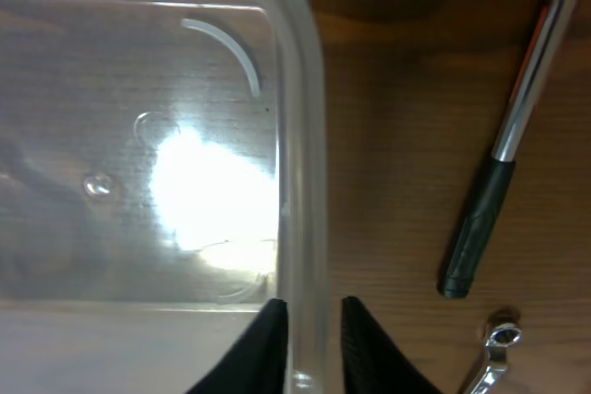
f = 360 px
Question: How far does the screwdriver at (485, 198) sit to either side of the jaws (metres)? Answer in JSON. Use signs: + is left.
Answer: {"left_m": -0.080}

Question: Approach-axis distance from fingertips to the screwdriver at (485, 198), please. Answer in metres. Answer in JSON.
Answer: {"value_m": 0.075}

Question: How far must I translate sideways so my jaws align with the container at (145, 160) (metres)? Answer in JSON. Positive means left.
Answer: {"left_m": 0.075}

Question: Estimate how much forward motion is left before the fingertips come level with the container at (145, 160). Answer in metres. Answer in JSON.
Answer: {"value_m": 0.082}

